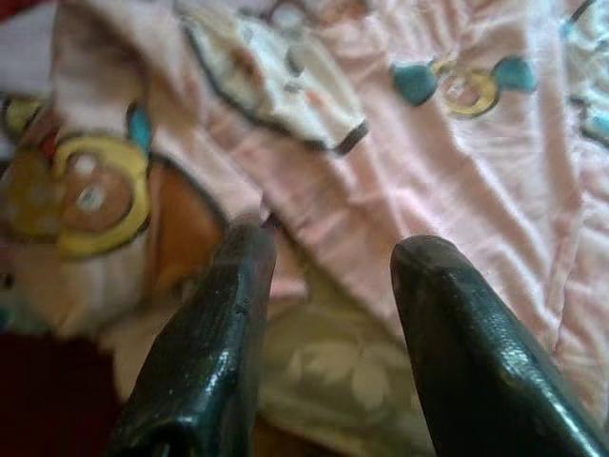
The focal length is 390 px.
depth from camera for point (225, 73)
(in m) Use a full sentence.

Point (225, 73) sits 0.258 meters from the camera.

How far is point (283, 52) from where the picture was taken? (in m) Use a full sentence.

Point (283, 52) appears at a camera distance of 0.316 meters.

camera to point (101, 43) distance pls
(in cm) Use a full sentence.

In camera coordinates, point (101, 43) has a depth of 23.9 centimeters.

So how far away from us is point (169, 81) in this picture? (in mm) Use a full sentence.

Relative to the camera, point (169, 81) sits at a depth of 244 millimeters.

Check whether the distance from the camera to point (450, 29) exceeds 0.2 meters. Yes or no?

Yes

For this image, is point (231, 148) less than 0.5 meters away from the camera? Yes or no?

Yes

